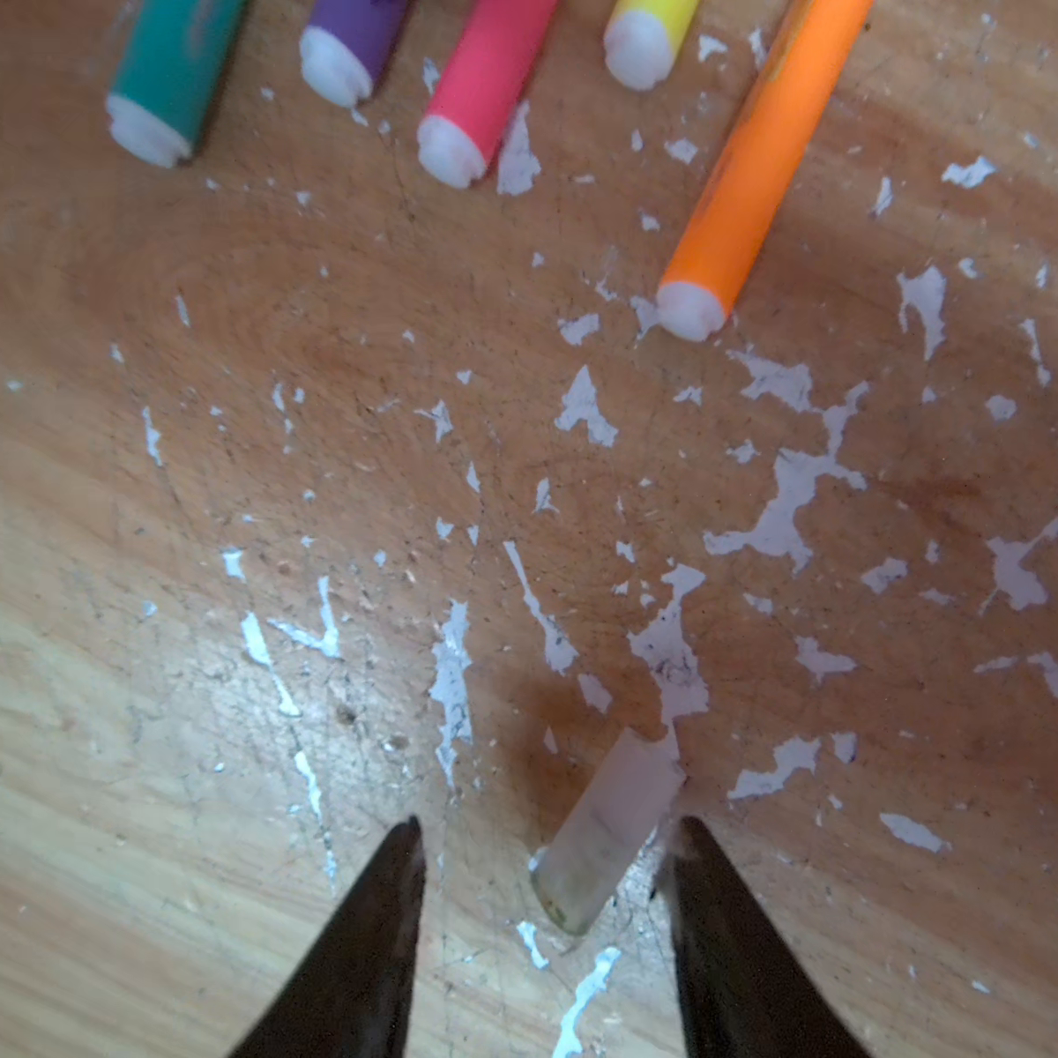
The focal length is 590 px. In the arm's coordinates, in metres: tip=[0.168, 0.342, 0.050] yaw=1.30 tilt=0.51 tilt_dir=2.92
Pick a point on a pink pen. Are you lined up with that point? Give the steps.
Pink pen: pixel (476, 97)
Going straight down, the gripper lands at: (546, 764)
Offset right in the image ~ -0.014 m
Offset up in the image ~ 0.131 m
Image right, in the arm's axes = (cos(yaw), sin(yaw)) = (cos(1.30), sin(1.30)) = (0.267, 0.964)
Image up, in the arm's axes = (-sin(yaw), cos(yaw)) = (-0.964, 0.267)
Move = offset right * image right + offset up * image up = -0.014 * (0.267, 0.964) + 0.131 * (-0.964, 0.267) = (-0.130, 0.021) m
New position = tip + move = (0.168, 0.342) + (-0.130, 0.021) = (0.038, 0.363) m
Distance to move = sqrt((-0.130)**2 + 0.021**2) = 0.132 m
Lined up (within 0.02 m)? 0.132 >= 0.02, so no
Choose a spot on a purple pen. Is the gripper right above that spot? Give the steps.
Purple pen: pixel (347, 41)
Going straight down, the gripper lands at: (546, 764)
Offset right in the image ~ -0.039 m
Offset up in the image ~ 0.141 m
Image right, in the arm's axes = (cos(yaw), sin(yaw)) = (cos(1.30), sin(1.30)) = (0.267, 0.964)
Image up, in the arm's axes = (-sin(yaw), cos(yaw)) = (-0.964, 0.267)
Move = offset right * image right + offset up * image up = -0.039 * (0.267, 0.964) + 0.141 * (-0.964, 0.267) = (-0.146, 0.000) m
New position = tip + move = (0.168, 0.342) + (-0.146, 0.000) = (0.022, 0.342) m
Distance to move = sqrt((-0.146)**2 + 0.000**2) = 0.146 m
Lined up (within 0.02 m)? 0.146 >= 0.02, so no
